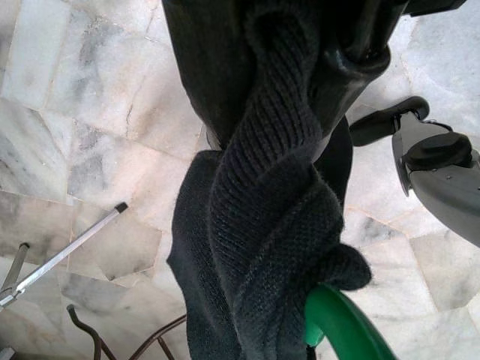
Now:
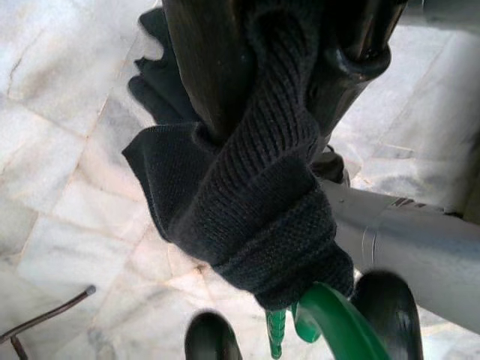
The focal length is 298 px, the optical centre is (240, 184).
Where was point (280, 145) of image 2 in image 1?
on the gripper
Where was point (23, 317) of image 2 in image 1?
[163, 320]
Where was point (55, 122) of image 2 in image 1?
[164, 152]
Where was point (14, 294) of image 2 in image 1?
[153, 301]
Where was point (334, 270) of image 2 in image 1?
on the gripper
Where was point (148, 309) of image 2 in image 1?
hidden
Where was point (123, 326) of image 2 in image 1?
hidden
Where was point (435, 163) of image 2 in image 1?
out of view
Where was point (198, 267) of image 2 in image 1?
hidden
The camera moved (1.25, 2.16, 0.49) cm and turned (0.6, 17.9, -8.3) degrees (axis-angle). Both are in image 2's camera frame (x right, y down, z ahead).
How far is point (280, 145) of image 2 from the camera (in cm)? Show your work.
Same point in image 1: it moves with the camera, so can't triangulate
Estimated depth ≈ 6.0 cm
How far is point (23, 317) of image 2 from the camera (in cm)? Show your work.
Same point in image 1: (163, 320)
Lens distortion: small
With the camera's turn undone = (163, 320) rotated by (-0.6, -17.9, 8.3) degrees = (27, 324)
Parallax in y = 324 − 317 = 7 px, too small to triangulate
Estimated depth ≈ 95.4 cm
